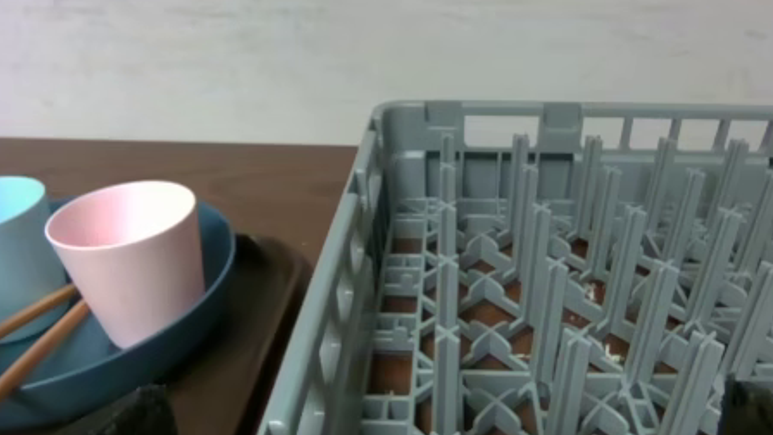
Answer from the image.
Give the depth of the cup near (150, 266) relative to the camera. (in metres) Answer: It's about 0.294 metres away.
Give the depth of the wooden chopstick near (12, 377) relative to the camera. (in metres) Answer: It's about 0.254 metres away.
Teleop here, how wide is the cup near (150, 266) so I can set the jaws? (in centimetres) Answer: Around 6.9 centimetres, I'd say.
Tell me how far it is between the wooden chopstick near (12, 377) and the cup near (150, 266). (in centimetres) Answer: Roughly 7.6 centimetres in a straight line.
